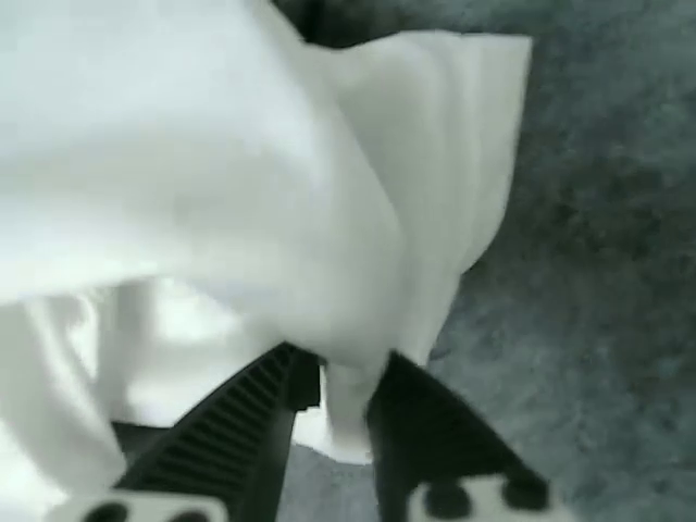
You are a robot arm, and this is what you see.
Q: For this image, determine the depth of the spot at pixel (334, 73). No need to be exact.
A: roughly 12 centimeters
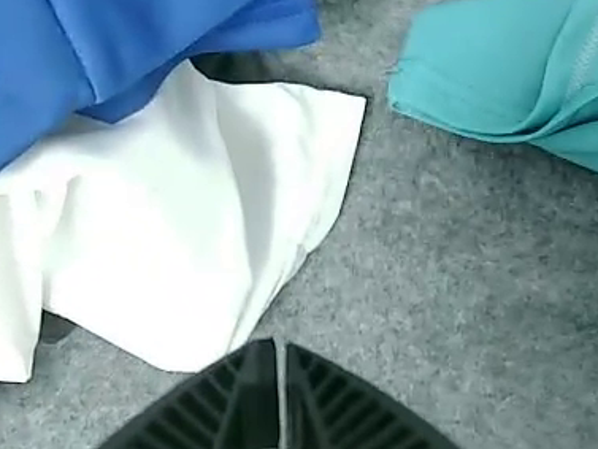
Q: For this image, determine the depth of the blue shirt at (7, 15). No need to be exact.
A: roughly 17 centimeters
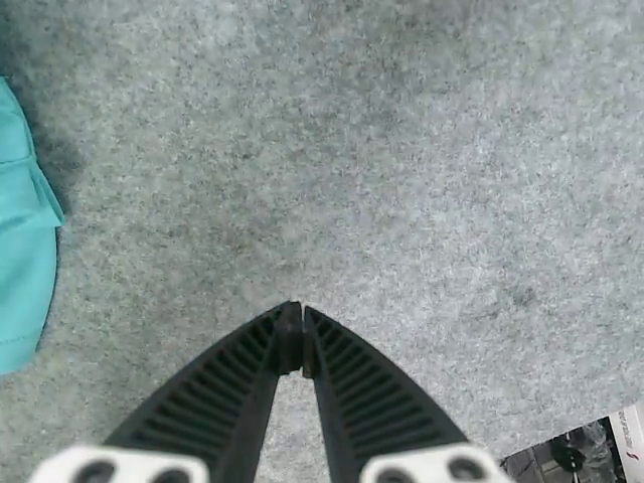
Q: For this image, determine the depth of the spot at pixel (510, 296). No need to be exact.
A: roughly 26 centimeters
